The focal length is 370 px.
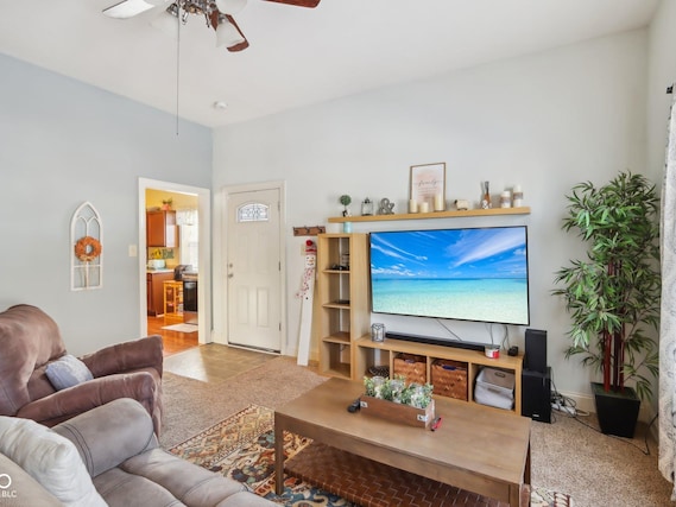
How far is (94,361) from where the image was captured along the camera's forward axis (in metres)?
2.49

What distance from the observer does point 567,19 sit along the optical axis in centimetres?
254

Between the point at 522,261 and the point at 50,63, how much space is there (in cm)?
428

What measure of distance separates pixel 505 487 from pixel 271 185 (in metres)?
3.74

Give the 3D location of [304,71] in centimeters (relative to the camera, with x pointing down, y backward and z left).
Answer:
(-164, -331, 30)

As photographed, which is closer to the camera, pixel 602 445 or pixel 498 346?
pixel 602 445

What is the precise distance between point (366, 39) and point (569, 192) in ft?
6.48

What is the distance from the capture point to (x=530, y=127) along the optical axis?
9.82 feet

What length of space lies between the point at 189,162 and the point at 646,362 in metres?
4.85

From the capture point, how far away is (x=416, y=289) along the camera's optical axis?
10.8 feet

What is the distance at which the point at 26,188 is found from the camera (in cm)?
318

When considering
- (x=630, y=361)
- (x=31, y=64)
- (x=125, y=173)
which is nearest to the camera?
(x=630, y=361)

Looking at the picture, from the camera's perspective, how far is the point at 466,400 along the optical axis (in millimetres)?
2955

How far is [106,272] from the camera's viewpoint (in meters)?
3.74

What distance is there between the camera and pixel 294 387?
3.35 metres

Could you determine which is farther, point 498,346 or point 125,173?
point 125,173

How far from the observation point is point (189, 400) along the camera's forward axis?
3.07 metres

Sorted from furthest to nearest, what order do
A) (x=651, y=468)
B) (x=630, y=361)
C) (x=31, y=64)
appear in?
(x=31, y=64)
(x=630, y=361)
(x=651, y=468)

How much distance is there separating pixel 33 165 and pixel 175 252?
4.62 meters

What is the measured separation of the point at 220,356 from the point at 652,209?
14.0 feet

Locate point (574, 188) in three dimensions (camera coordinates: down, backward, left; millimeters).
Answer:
(-507, -2815, -1836)

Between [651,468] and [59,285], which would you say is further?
[59,285]

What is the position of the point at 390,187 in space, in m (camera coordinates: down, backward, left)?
(-0.66, -3.62, -0.52)
